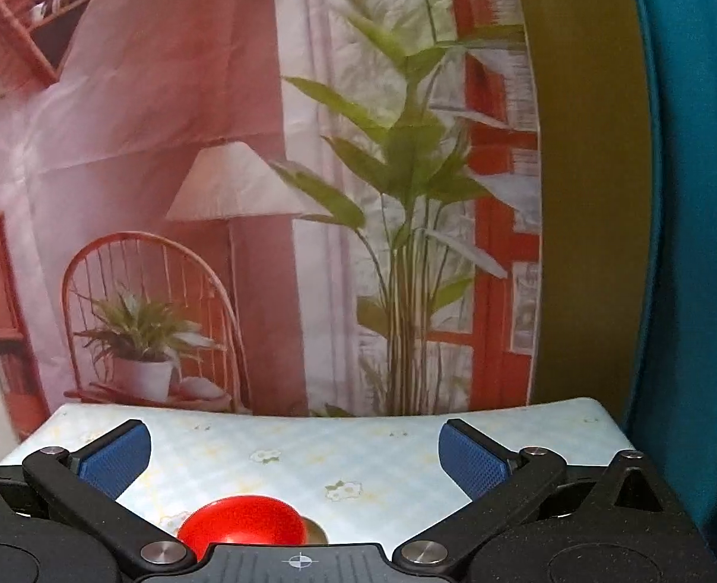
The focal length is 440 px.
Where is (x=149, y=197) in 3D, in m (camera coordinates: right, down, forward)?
(-0.361, -0.170, 0.708)

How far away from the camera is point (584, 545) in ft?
0.178

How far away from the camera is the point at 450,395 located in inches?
28.78

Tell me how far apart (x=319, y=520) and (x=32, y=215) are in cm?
81.9

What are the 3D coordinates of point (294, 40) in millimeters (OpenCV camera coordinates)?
(-88, -399, 619)

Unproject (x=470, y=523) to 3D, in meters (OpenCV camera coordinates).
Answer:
(0.019, 0.037, 0.064)

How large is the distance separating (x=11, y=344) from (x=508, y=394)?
109.7cm

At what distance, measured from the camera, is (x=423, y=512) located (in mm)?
466

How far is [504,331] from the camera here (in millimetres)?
700

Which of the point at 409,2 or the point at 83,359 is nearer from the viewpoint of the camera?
the point at 409,2

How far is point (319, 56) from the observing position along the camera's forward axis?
623 mm

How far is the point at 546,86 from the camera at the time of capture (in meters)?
0.605

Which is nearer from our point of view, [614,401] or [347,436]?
[347,436]

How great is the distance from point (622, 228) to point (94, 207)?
3.184 ft

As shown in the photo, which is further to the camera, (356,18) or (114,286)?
(114,286)

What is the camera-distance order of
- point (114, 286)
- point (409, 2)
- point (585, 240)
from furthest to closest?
point (114, 286) > point (585, 240) > point (409, 2)

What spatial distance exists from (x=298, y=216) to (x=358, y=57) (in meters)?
0.272

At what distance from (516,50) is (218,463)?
761 mm

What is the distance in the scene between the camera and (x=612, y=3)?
0.582 metres

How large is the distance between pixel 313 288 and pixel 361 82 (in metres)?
0.339

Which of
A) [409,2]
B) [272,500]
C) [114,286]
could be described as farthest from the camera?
[114,286]

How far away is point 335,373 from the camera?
2.494 ft

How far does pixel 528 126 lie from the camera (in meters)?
0.617
